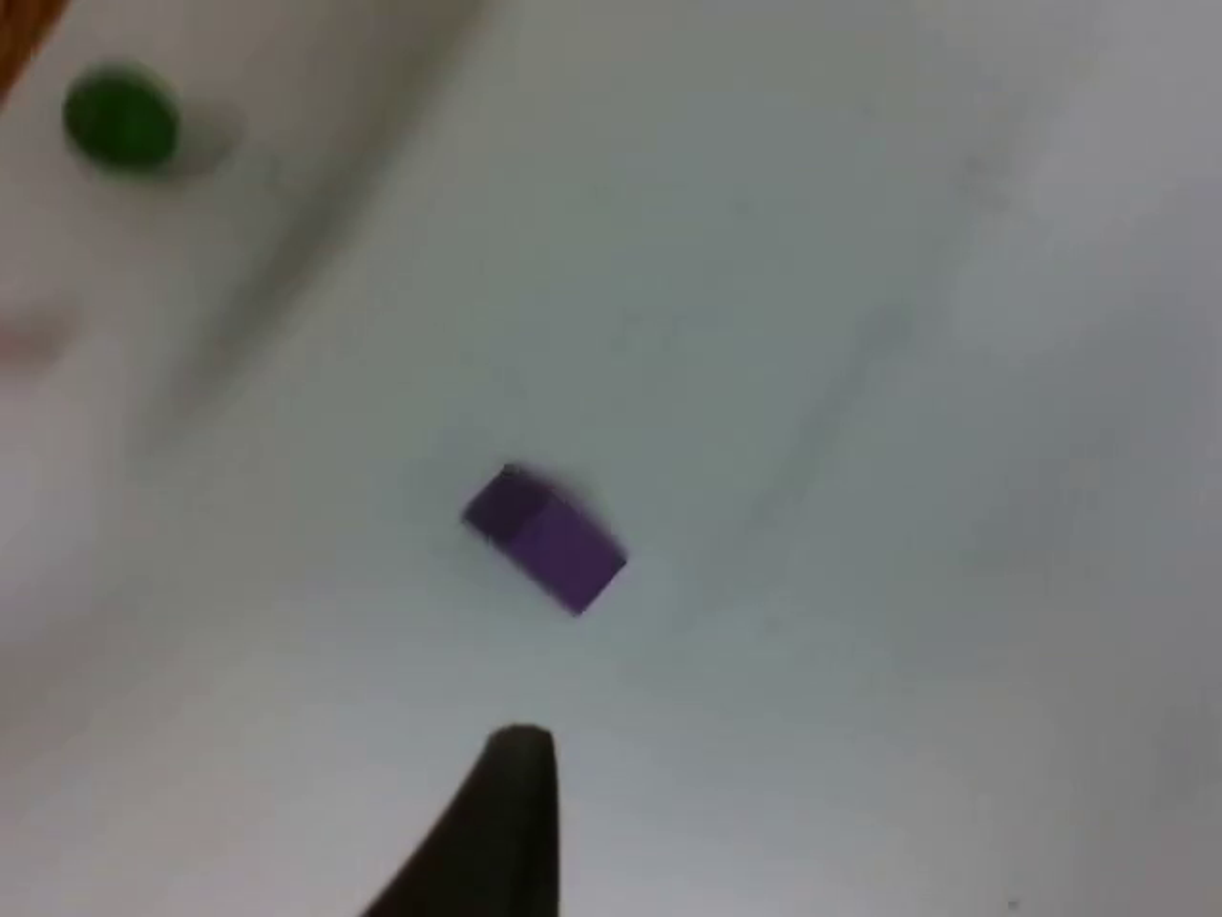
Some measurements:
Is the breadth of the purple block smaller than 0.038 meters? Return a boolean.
true
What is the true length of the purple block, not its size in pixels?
0.056 meters
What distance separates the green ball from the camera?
0.452 meters
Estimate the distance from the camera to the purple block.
0.372 meters
